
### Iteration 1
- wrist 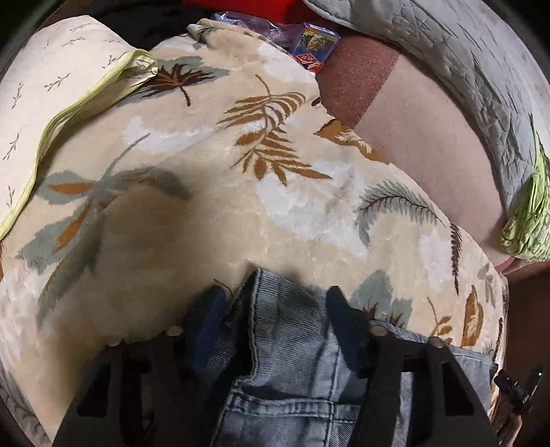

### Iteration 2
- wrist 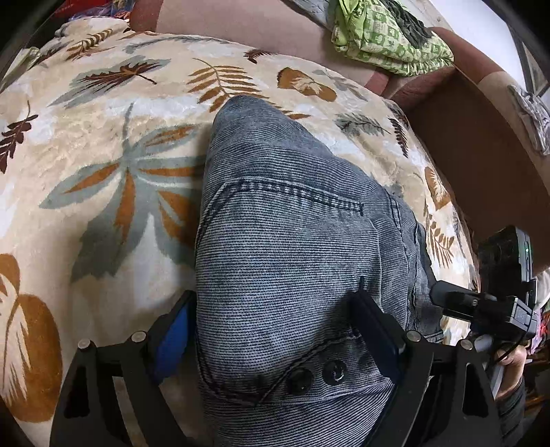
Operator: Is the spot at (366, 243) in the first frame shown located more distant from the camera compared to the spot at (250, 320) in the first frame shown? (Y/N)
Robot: Y
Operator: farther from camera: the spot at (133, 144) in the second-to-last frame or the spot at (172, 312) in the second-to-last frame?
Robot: spot at (133, 144) in the second-to-last frame
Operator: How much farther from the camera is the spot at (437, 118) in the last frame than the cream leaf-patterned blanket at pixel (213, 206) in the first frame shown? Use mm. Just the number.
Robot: 360
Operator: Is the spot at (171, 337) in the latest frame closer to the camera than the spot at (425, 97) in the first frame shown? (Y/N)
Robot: Y
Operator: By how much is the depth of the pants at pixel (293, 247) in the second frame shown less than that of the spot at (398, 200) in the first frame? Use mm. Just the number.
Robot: 138
